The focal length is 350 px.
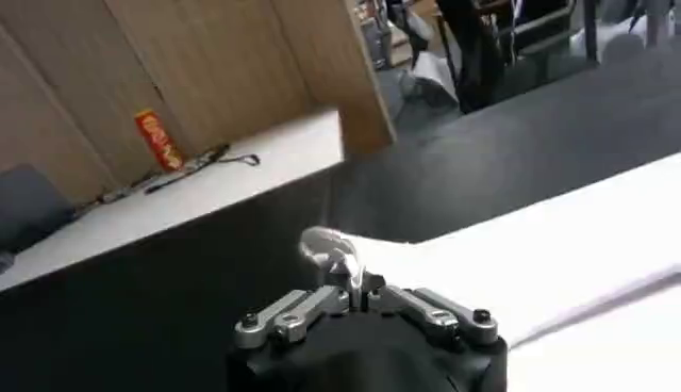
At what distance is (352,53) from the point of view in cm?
97.4

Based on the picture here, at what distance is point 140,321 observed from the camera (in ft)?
1.441

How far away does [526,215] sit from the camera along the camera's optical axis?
0.310 meters

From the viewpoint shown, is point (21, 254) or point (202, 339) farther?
point (21, 254)

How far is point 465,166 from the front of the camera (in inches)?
17.63

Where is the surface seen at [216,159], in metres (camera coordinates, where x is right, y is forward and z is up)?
(-0.387, 1.117, 0.118)

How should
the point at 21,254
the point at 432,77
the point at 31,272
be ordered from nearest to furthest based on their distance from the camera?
1. the point at 31,272
2. the point at 21,254
3. the point at 432,77

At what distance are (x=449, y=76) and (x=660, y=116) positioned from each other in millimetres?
3170

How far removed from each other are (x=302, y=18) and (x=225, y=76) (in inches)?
15.03

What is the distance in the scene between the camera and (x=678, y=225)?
240 mm

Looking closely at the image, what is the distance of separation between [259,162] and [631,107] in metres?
0.705

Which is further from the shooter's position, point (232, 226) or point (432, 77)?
point (432, 77)

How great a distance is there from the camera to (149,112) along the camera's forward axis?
1.150 m

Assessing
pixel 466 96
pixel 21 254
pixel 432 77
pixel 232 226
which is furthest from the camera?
pixel 432 77

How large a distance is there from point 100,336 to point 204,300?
0.161m

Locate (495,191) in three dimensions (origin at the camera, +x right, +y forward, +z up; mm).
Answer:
(170, 379, 6)

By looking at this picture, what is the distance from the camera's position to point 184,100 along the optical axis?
1301 millimetres

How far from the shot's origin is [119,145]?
137.0cm

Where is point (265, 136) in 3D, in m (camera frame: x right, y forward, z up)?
(-0.235, 1.140, 0.193)

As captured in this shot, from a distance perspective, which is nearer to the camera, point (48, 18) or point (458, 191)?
point (458, 191)

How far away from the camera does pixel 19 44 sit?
1232 mm

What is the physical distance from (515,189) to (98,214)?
4.025ft

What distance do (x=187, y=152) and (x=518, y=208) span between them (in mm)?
1304
